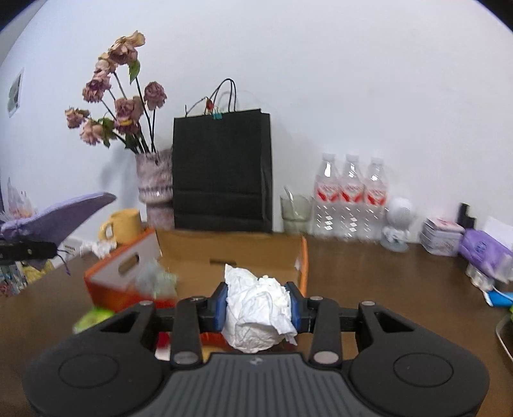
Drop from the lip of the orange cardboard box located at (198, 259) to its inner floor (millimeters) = 71
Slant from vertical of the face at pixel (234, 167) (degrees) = 3
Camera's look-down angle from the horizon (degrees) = 15
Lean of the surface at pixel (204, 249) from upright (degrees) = 1
